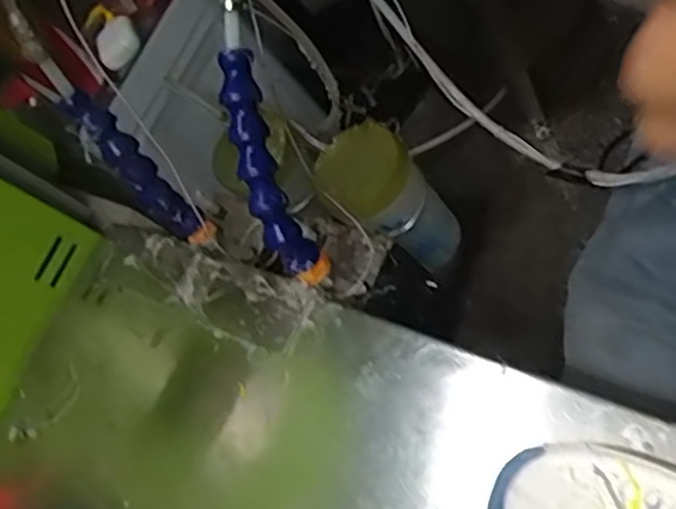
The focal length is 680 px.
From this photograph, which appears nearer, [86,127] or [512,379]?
[512,379]

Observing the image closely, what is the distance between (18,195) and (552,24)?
92.6 centimetres

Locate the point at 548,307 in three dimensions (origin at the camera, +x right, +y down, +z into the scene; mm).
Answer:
(404, 101, 1309)

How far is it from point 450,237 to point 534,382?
0.774ft

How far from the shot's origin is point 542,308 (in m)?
1.30

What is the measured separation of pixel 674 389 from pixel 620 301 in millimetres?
66

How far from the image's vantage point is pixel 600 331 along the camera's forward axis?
1.488 feet

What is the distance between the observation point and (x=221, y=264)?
1.604ft

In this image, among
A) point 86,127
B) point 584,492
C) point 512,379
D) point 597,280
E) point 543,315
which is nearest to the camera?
point 584,492

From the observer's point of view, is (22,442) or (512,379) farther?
(22,442)

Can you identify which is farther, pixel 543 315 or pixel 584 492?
pixel 543 315

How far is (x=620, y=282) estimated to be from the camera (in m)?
0.46

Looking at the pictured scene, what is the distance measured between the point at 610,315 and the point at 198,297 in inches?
11.23

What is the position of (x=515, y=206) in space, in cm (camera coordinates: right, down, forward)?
(30.7, -8.3, 118.6)

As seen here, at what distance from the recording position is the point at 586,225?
115.0cm

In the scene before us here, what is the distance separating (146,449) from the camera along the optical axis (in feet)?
2.08

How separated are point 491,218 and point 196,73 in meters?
0.60

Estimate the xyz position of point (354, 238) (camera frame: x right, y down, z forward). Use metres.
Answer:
(0.012, -0.011, 0.507)

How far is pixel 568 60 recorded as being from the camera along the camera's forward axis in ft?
3.95

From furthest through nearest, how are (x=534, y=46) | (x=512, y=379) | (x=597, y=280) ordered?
(x=534, y=46)
(x=597, y=280)
(x=512, y=379)

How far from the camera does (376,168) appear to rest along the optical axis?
0.50 metres

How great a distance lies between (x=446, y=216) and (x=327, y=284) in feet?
0.49

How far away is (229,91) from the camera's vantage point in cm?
38.8
